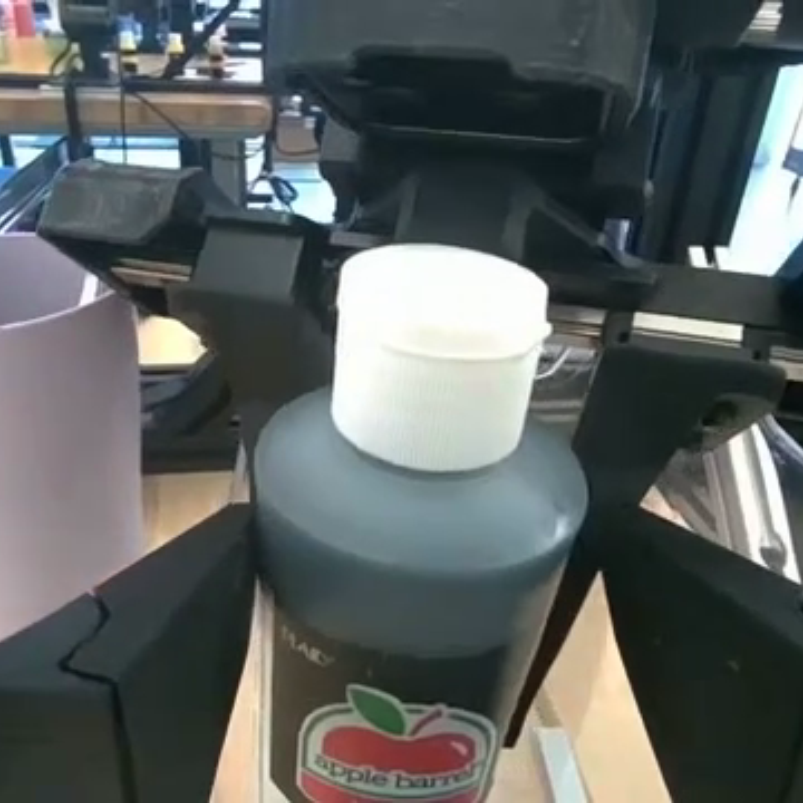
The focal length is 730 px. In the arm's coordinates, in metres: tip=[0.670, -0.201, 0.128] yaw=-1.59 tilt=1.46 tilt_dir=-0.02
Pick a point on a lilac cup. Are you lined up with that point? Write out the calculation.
Lilac cup: pixel (1, 424)
Going straight down, the gripper lands at: (428, 534)
Offset right in the image ≈ -0.096 m
Offset up in the image ≈ 0.062 m
Image right, in the arm's axes = (cos(yaw), sin(yaw)) = (cos(-1.59), sin(-1.59)) = (-0.019, -1.000)
Image up, in the arm's axes = (-sin(yaw), cos(yaw)) = (1.000, -0.019)
Move = offset right × image right + offset up × image up = -0.096 × (-0.019, -1.000) + 0.062 × (1.000, -0.019) = (0.064, 0.095) m
Target = tip + move = (0.670, -0.201) + (0.064, 0.095) = (0.734, -0.106) m
Distance to move = √(0.064² + 0.095²) = 0.115 m
Lined up (within 0.02 m)? 0.115 ≥ 0.02, so no
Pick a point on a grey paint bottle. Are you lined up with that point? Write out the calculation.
Grey paint bottle: pixel (411, 556)
Going straight down, the gripper lands at: (428, 534)
Offset right in the image ≈ -0.005 m
Offset up in the image ≈ -0.022 m
Image right, in the arm's axes = (cos(yaw), sin(yaw)) = (cos(-1.59), sin(-1.59)) = (-0.019, -1.000)
Image up, in the arm's axes = (-sin(yaw), cos(yaw)) = (1.000, -0.019)
Move = offset right × image right + offset up × image up = -0.005 × (-0.019, -1.000) + (-0.022) × (1.000, -0.019) = (-0.022, 0.005) m
Target = tip + move = (0.670, -0.201) + (-0.022, 0.005) = (0.648, -0.196) m
Distance to move = √((-0.022)² + 0.005²) = 0.023 m
Lined up (within 0.02 m)? 0.023 ≥ 0.02, so no
